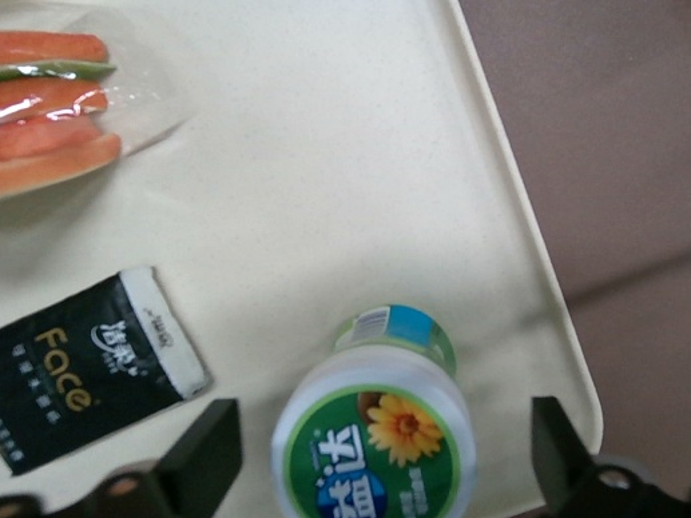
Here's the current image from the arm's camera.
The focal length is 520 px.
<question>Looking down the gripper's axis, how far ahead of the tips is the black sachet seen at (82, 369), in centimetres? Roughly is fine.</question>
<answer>About 3 centimetres</answer>
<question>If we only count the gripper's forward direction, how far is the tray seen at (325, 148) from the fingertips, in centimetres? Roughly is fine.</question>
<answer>About 6 centimetres</answer>
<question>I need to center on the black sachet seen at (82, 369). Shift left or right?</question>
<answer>Left</answer>
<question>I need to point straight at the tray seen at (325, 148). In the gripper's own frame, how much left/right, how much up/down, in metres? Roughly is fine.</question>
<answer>0.03 metres left, 0.08 metres up</answer>
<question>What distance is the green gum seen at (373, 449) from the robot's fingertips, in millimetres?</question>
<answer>About 19 millimetres</answer>
